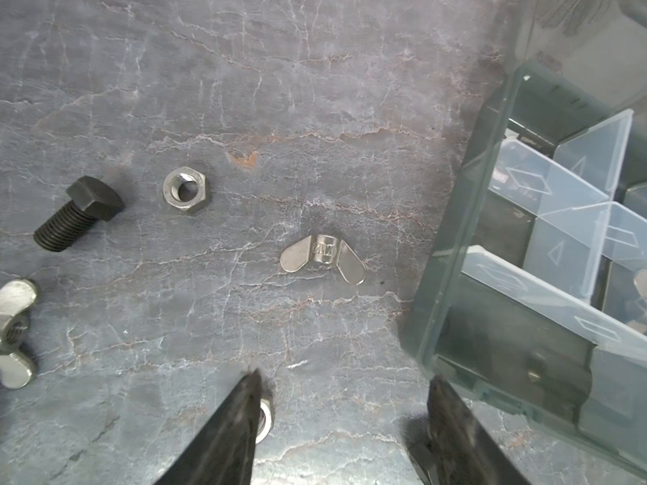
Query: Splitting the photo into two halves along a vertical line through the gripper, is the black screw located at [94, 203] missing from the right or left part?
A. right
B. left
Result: A
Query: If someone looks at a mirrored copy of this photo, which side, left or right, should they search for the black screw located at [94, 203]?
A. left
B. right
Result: B
